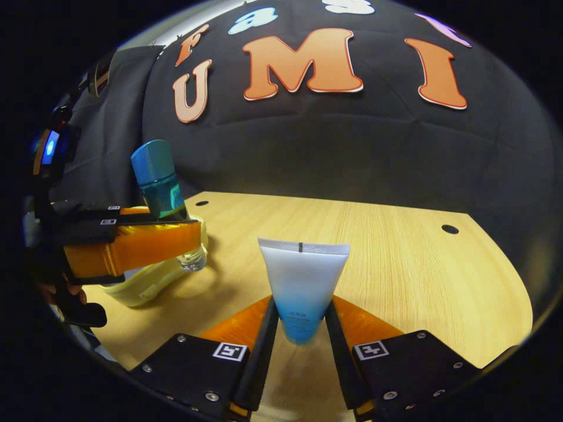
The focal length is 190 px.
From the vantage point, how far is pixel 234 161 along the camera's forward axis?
67.7cm

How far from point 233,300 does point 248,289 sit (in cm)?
3.6

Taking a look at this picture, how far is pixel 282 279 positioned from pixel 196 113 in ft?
2.506

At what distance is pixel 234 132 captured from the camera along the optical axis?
604 mm

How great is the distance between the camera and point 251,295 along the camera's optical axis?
27.7 centimetres

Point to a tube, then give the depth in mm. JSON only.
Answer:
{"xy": [304, 281], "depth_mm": 99}

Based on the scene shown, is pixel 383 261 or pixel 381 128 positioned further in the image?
pixel 381 128

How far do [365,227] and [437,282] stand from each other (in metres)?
0.242

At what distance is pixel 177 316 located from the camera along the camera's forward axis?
0.228 m

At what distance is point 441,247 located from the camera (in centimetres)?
32.2

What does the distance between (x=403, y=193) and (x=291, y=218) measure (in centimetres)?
36.3

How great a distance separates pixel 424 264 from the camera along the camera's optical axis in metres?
0.287

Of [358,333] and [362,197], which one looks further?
[362,197]

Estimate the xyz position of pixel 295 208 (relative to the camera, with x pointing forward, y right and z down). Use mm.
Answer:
(591, 44, -8)

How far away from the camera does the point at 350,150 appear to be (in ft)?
1.667

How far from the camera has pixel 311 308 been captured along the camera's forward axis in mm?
108

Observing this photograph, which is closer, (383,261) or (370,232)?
(383,261)

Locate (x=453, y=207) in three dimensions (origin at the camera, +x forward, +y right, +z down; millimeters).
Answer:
(462, 573, -34)
